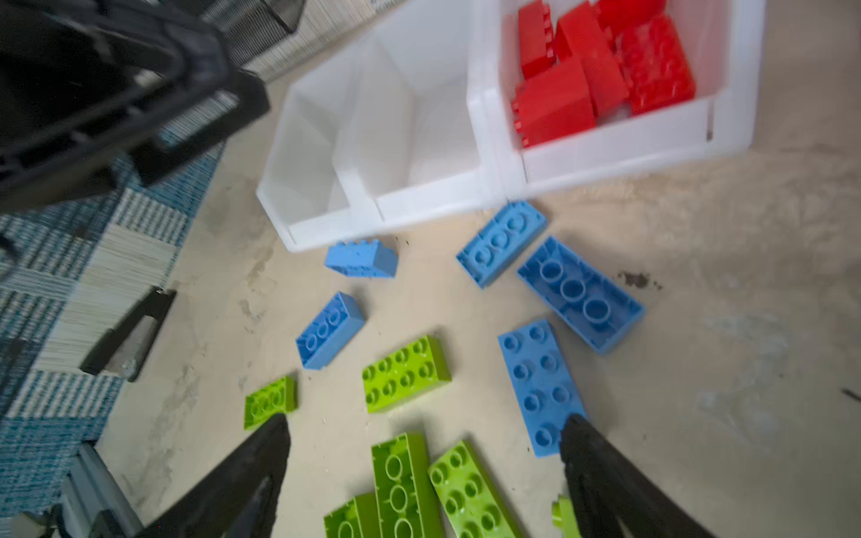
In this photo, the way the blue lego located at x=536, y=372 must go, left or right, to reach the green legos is left.
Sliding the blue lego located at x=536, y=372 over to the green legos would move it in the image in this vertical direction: down.
